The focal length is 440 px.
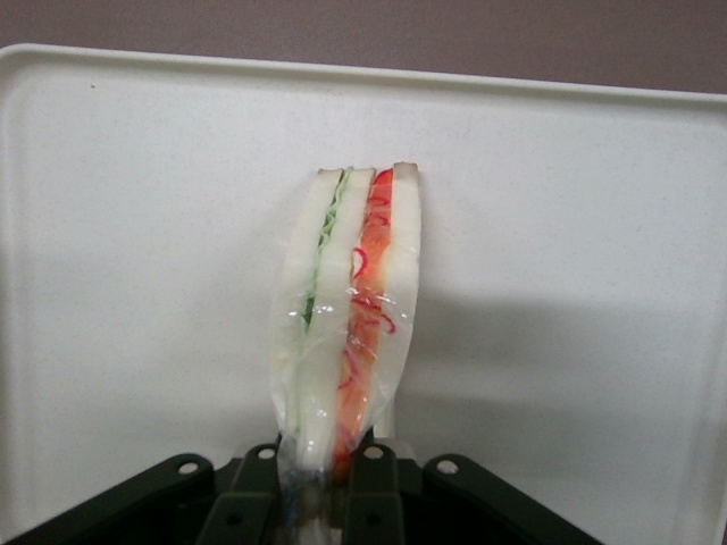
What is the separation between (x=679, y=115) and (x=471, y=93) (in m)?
0.10

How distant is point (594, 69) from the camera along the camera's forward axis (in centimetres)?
20.2

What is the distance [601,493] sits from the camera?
0.23 m

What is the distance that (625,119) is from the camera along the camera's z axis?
204mm

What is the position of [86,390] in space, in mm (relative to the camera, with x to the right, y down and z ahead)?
(-148, 59, 232)

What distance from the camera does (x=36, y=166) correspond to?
0.709 ft

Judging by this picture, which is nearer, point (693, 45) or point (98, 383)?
point (693, 45)

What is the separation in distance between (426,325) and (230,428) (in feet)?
0.38

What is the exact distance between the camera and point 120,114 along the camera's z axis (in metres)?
0.21

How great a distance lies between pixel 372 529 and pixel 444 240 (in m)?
0.15

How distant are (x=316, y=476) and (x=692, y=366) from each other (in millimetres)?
206

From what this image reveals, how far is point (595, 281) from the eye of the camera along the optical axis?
21.5 centimetres

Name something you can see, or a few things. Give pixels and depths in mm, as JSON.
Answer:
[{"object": "wrapped sandwich", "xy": [347, 329], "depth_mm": 144}]

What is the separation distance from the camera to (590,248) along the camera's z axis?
213 mm

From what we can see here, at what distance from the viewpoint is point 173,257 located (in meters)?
0.22

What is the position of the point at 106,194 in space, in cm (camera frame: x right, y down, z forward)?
(-12.9, -4.2, 21.7)
